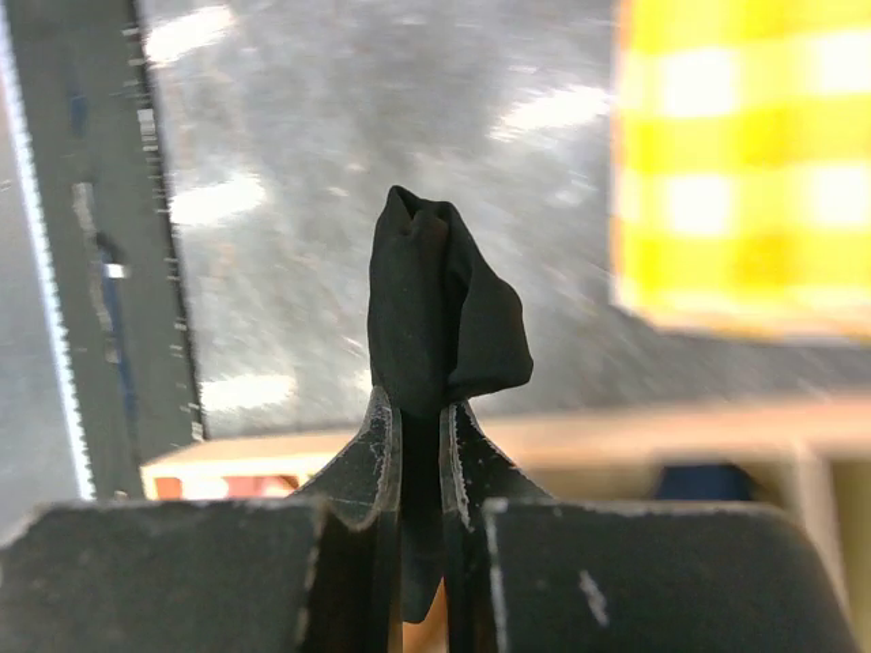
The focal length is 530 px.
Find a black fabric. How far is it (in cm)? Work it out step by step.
Pixel: (445, 320)
Opposite edges: (368, 310), (506, 283)
Span in pixels = √((506 − 368)² + (310 − 283)²) = 141 px
Actual span ≈ 3.4 cm
Distance = focal length × actual span ÷ span in pixels = 530 × 3.4 ÷ 141 = 12.8 cm
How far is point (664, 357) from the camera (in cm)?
24.6
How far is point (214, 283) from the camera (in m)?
0.34
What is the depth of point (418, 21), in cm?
26.8
